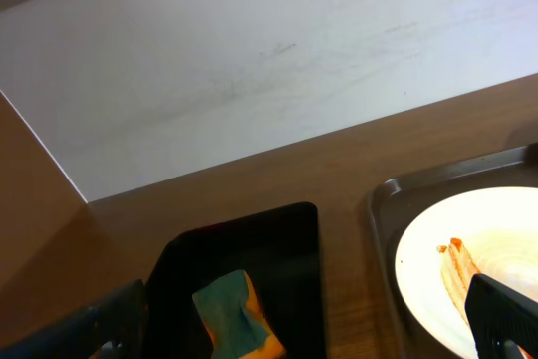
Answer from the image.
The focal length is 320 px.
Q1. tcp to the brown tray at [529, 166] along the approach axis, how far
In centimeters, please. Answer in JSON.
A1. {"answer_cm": 26.6}

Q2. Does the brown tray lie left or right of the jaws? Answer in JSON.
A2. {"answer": "right"}

